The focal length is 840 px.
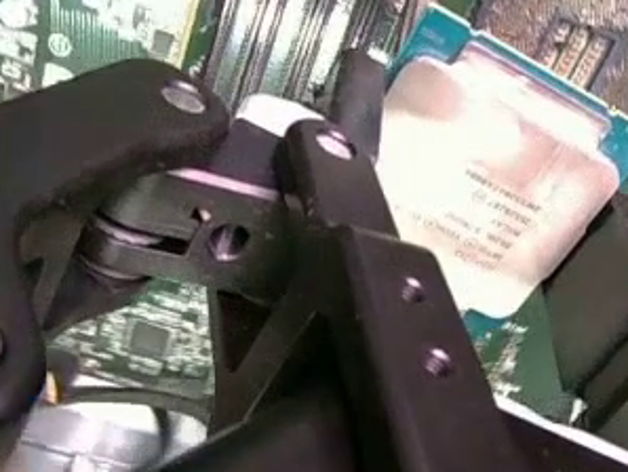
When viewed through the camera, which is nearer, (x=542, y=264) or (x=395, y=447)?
(x=395, y=447)

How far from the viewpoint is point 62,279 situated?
10.2 cm

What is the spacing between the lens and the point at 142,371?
25.7 centimetres

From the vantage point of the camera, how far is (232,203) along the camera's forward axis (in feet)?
0.34

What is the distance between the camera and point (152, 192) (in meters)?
0.10

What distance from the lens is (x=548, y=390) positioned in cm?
24.2

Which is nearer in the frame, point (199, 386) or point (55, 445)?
point (199, 386)

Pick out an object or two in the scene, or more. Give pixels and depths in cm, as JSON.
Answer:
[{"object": "cpu", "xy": [502, 173], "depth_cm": 14.1}]

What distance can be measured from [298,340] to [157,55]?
12.6 cm

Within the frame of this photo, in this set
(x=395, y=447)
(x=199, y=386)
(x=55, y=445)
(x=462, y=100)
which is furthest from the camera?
(x=55, y=445)

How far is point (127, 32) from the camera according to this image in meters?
0.20

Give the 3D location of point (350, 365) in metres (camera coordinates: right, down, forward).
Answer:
(0.004, 0.012, 0.078)

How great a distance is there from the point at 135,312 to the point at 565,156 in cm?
14.5

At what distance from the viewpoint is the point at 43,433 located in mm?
298

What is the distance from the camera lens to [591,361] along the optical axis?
130 millimetres

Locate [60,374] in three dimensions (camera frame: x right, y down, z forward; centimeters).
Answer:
(-7.3, 4.0, 25.4)

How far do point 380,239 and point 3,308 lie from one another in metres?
0.04

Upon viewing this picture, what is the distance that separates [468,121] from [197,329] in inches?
5.15
